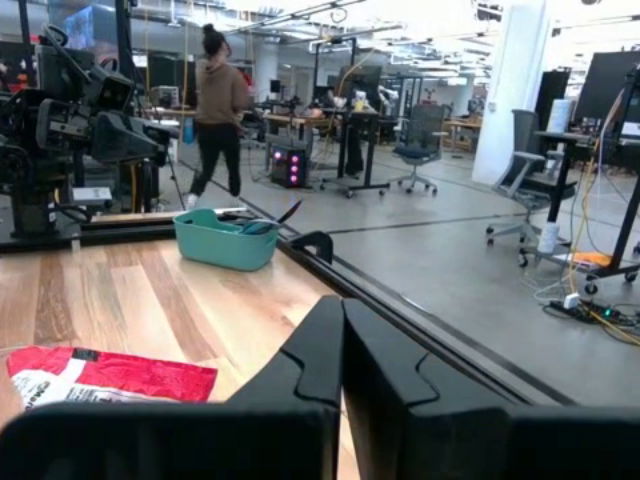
Under 7 m from the camera, the point at (370, 282)? Reply YES or NO. -> YES.
Under 0.29 m from the camera, the point at (179, 315)? Reply YES or NO. -> NO.
Under 5 m from the camera, the point at (458, 268)? Reply YES or NO. -> YES.
Under 6 m from the camera, the point at (300, 227)? Reply YES or NO. -> YES.
Under 1 m from the camera, the point at (420, 307)? Reply YES or NO. -> NO.
